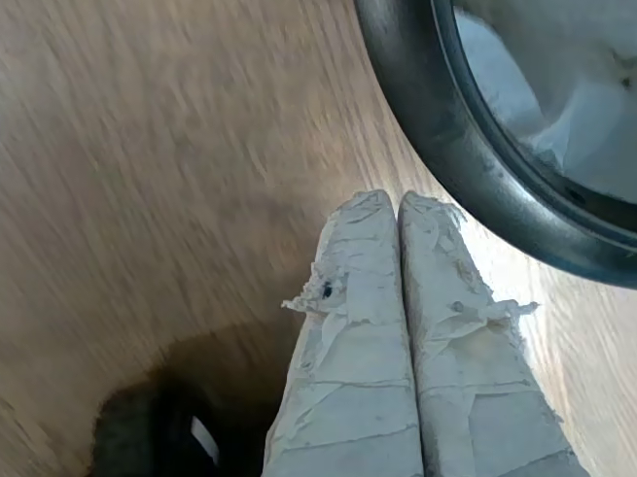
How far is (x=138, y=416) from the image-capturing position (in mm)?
543

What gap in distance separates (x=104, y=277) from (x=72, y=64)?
0.629 ft

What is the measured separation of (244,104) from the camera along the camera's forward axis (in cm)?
49.5

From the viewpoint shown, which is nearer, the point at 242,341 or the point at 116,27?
the point at 116,27

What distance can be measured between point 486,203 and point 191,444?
0.450 metres

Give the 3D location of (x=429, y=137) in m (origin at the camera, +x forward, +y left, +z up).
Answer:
(0.156, -0.028, 0.025)

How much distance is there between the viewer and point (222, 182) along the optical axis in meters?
0.528

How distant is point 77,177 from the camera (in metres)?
0.530

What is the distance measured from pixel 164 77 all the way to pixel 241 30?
0.070 meters

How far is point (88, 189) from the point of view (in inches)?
21.05

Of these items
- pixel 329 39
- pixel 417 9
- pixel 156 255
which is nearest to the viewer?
pixel 417 9

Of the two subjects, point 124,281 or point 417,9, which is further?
point 124,281

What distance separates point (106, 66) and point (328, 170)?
0.616 ft

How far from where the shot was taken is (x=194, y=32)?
47.0 cm

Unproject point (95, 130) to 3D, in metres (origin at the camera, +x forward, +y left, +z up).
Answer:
(0.509, 0.177, 0.086)

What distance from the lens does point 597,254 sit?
0.170 meters

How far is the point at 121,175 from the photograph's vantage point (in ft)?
1.731

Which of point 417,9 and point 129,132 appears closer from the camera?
point 417,9

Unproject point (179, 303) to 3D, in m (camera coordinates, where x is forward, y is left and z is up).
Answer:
(0.591, 0.129, -0.060)

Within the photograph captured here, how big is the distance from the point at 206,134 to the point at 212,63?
0.057 metres

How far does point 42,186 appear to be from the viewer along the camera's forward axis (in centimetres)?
53.5

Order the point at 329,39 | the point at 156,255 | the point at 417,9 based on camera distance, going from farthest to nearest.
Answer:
the point at 156,255, the point at 329,39, the point at 417,9

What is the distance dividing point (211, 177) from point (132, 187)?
0.223 feet
